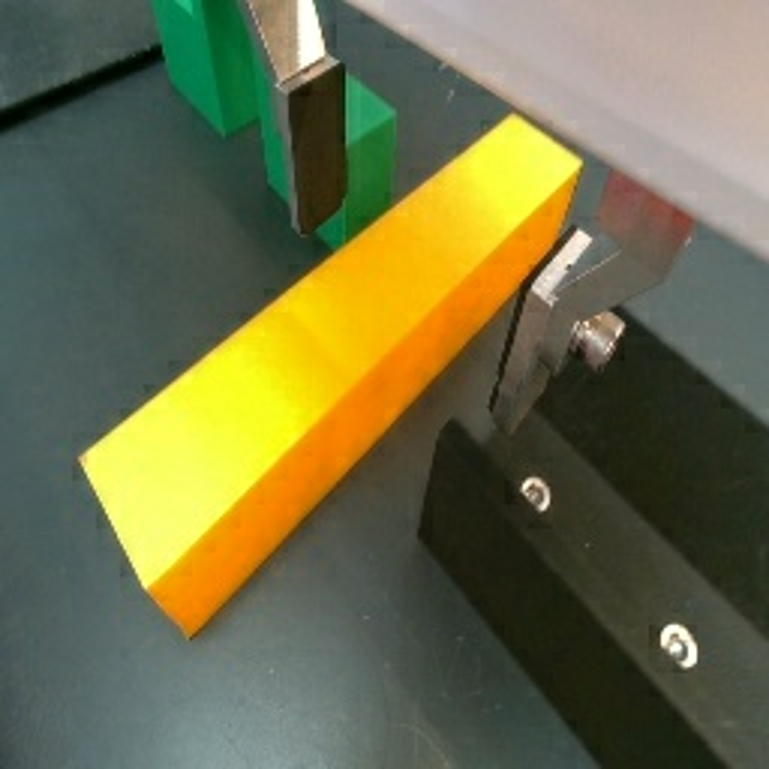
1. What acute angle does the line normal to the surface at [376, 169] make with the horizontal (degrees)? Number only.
1
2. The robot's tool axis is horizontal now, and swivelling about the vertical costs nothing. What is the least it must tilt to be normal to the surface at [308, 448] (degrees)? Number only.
1
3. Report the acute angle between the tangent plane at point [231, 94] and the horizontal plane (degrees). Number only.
90
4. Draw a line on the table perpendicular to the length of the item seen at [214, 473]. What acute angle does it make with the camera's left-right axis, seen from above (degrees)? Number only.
41
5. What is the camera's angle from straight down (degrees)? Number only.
37
